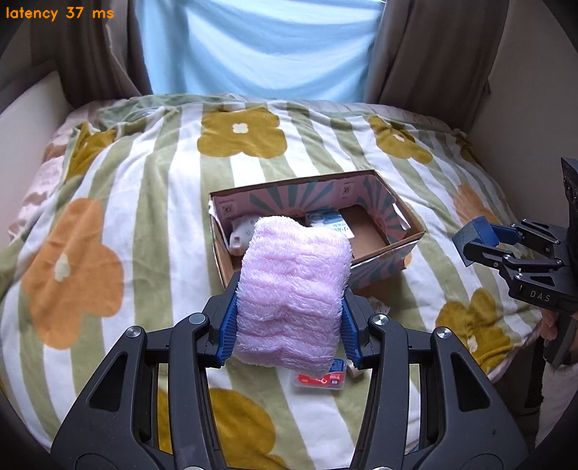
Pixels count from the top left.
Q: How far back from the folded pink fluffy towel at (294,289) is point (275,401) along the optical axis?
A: About 15.1 cm.
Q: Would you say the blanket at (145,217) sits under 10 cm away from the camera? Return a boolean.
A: False
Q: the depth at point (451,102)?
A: About 88.2 cm.
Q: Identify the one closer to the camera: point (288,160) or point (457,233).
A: Point (457,233).
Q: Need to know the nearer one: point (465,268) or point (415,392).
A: Point (415,392).
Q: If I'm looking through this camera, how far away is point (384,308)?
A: About 32.9 cm.
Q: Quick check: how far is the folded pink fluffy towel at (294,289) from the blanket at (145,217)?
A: About 36.3 cm.
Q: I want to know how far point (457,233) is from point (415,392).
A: About 28.9 cm.
